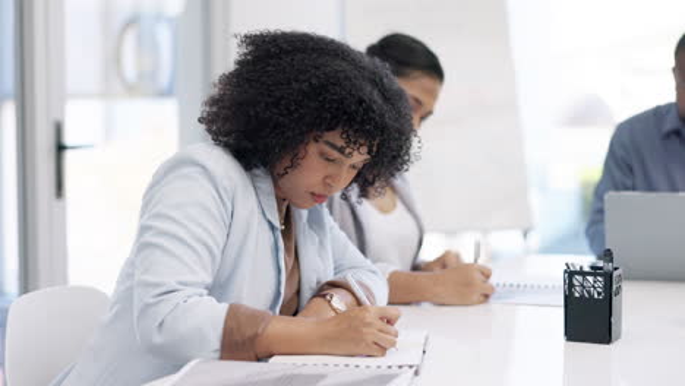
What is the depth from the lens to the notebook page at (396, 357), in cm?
171.0
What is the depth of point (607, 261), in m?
1.874
